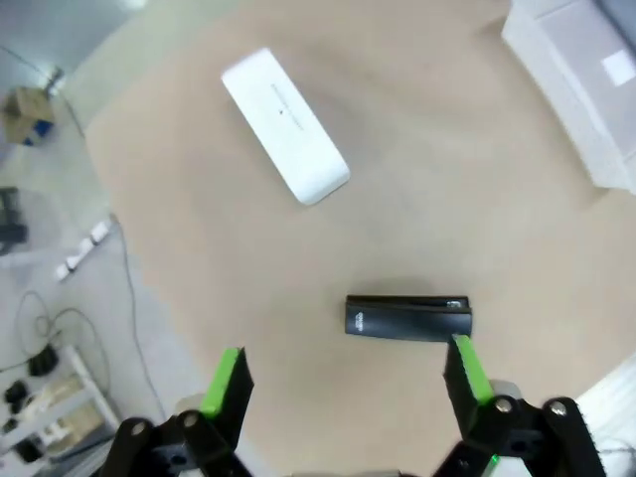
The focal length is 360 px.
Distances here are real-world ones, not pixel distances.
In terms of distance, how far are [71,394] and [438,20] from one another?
193.7 centimetres

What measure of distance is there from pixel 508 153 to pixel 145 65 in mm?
1493

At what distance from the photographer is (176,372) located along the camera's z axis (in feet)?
4.48

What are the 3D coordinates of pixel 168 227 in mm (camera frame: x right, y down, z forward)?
(-166, -19, 377)

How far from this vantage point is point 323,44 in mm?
341

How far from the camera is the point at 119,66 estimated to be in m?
1.30

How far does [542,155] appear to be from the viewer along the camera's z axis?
0.31 metres

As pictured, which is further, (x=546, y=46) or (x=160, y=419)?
(x=160, y=419)

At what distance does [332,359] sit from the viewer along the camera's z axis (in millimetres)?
357

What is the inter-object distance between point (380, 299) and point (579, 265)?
22.2cm

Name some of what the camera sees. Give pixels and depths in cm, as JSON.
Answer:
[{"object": "box", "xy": [285, 125], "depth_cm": 27.8}, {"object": "stapler", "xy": [407, 318], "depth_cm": 29.8}]

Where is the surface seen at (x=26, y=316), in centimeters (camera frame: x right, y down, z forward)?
(-164.2, 40.9, 152.5)

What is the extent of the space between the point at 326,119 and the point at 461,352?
0.28m

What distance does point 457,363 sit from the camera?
115mm

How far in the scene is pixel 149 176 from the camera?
0.38m

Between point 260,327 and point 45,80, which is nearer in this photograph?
point 260,327

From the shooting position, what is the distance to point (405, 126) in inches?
13.13

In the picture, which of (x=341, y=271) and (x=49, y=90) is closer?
(x=341, y=271)
